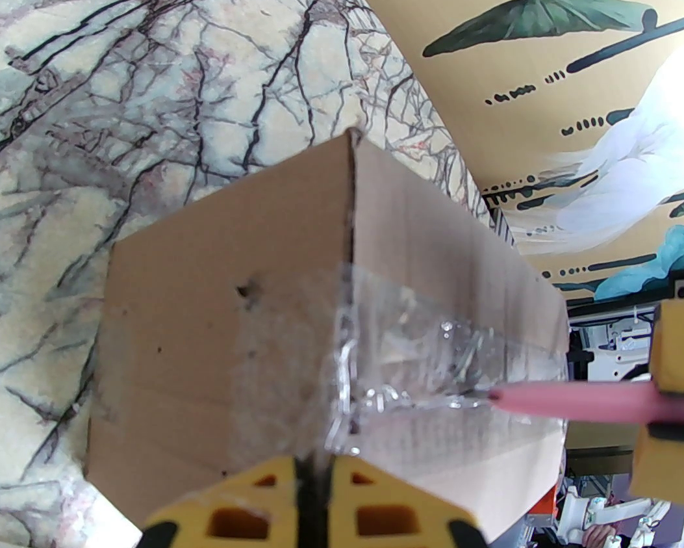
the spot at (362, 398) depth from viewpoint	0.089 m.
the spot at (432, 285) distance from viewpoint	0.114 m.
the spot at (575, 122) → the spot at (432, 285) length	0.578 m.
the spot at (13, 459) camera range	0.146 m.
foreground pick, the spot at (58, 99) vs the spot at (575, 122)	The spot at (58, 99).
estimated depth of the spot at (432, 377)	0.112 m.
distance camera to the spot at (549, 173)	0.619 m.
